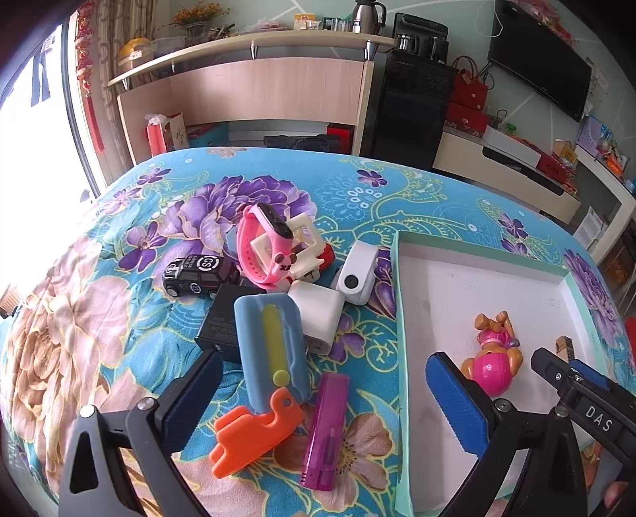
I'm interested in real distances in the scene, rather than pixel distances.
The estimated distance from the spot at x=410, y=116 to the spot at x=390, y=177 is 95 cm.
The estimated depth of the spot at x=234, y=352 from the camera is 15 cm.
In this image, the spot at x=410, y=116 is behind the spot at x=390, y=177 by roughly 61 cm.
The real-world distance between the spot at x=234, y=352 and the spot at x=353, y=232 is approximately 17 cm.
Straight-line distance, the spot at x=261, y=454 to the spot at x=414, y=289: 18 cm.
